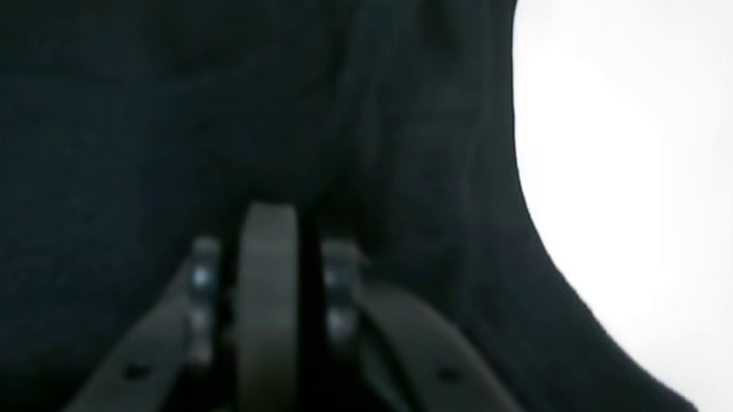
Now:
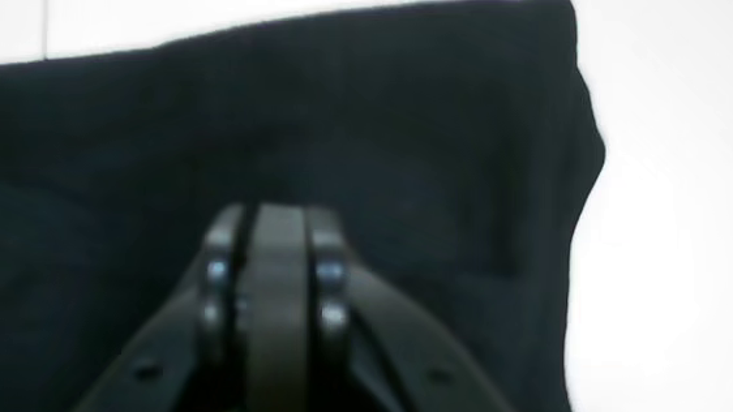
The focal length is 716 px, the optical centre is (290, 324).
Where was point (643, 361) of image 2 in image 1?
out of view
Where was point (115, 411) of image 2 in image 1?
on the gripper
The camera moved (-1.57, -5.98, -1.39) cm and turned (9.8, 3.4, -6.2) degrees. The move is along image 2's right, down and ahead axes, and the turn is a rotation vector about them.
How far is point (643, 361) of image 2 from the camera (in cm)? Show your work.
Same point in image 1: out of view, so can't triangulate
Depth by eye ≈ 20.8 cm
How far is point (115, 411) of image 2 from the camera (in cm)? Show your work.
Same point in image 1: it moves with the camera, so can't triangulate
Depth by eye ≈ 8.1 cm
